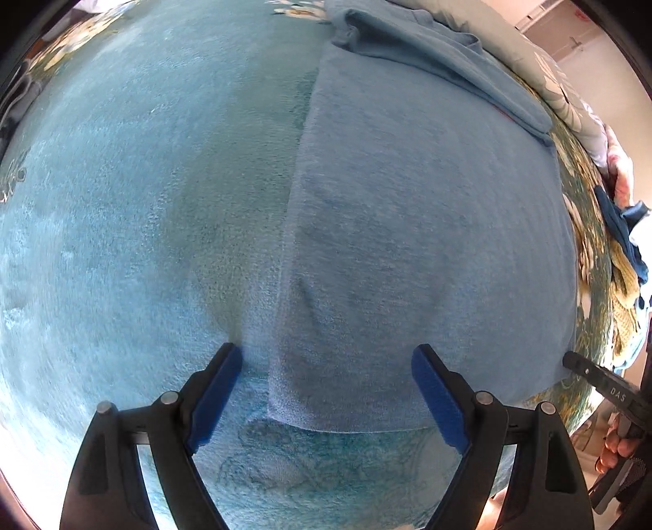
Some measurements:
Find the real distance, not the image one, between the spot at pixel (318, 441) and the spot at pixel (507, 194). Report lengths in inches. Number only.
10.8
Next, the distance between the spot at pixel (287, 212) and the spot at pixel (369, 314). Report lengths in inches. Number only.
3.0
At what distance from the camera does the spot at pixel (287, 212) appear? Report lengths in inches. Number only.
5.5
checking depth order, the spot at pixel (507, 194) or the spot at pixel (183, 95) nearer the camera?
spot at pixel (183, 95)
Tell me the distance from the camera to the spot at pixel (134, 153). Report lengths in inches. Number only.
4.8
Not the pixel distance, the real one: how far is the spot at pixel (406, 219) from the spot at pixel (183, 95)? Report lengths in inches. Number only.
7.8
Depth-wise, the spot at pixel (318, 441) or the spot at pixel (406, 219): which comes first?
spot at pixel (318, 441)
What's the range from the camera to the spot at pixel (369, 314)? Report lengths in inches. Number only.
5.7
